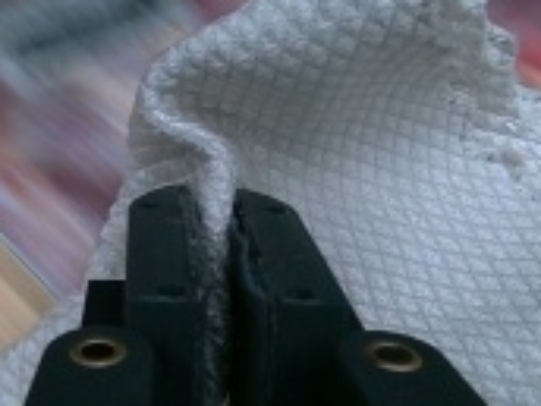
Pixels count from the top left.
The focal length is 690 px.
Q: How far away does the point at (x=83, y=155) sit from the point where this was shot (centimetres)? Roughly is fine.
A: ~13 centimetres.
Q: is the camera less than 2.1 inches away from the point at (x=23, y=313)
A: No.
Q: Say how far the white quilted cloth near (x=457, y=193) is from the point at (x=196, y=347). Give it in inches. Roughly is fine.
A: ~2 inches.
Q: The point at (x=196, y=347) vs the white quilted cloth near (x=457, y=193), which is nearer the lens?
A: The point at (x=196, y=347).
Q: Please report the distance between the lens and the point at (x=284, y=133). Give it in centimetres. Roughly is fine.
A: ~11 centimetres.
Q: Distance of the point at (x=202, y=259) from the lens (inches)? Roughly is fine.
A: ~4 inches.
